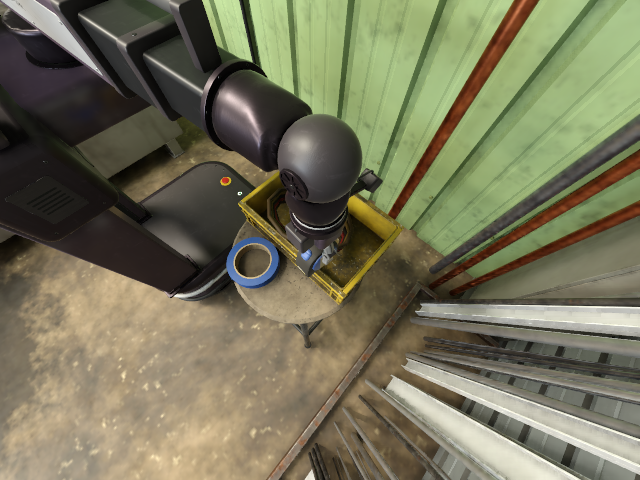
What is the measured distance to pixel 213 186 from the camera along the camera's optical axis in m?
1.062

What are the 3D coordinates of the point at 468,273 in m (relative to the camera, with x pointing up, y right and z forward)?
(-0.169, 0.748, 1.195)

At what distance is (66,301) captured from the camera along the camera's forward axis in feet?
3.618

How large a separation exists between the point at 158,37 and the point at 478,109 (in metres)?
0.785

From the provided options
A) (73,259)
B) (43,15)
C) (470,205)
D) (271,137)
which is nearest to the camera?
(271,137)

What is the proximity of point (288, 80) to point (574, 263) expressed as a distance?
1302 millimetres

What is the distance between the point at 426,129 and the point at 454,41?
25.3 cm

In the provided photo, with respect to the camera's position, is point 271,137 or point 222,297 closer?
point 271,137

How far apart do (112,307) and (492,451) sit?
1.459 m

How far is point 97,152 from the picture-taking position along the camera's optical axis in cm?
115.1

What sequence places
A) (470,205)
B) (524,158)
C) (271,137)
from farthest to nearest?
(470,205) → (524,158) → (271,137)

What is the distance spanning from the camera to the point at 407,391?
2.829ft

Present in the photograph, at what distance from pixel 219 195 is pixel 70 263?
0.869 m

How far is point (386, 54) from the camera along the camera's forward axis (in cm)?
75.5

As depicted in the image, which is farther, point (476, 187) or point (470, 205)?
point (470, 205)

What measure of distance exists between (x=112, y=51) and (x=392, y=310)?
115.7 centimetres

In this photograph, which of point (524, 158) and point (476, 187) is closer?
point (524, 158)

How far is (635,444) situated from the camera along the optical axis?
36.9cm

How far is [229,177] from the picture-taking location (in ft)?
3.557

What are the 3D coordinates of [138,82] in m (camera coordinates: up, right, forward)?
(0.170, -0.196, 0.256)

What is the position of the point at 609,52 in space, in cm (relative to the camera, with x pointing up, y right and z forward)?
(36.8, 56.8, 46.5)

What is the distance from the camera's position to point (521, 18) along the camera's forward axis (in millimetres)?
396

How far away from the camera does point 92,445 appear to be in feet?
2.910
